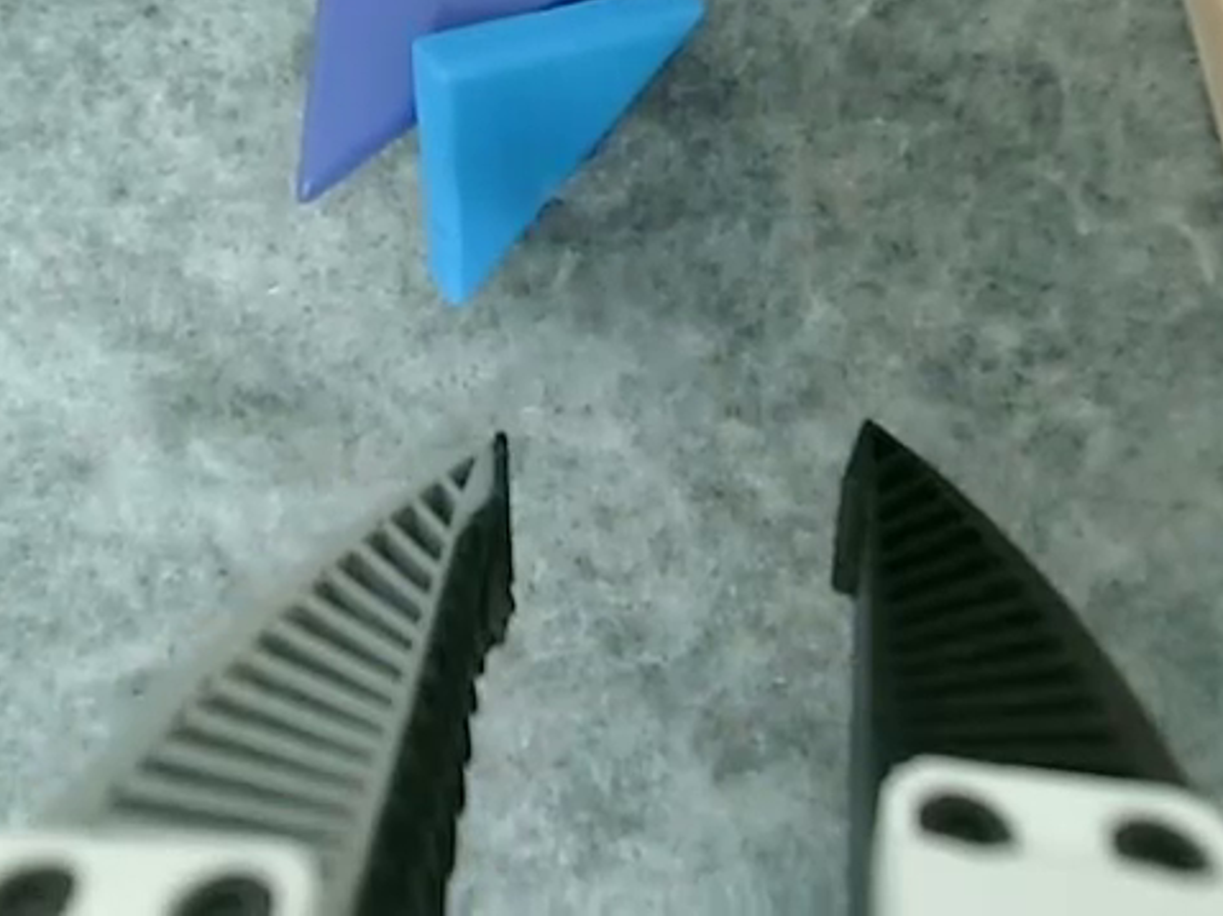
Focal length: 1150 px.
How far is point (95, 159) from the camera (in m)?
0.147
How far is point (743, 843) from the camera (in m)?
0.162
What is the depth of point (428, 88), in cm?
12.8
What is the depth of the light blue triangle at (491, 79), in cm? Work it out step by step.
Physical span ≈ 2.3 cm
Edge pixels: (435, 33), (585, 157)
Apparent span = √((585 - 435)² + (157 - 33)²) = 195 px
Distance from the camera = focal length × physical span / apparent span = 1150 × 2.3 / 195 = 13.6 cm
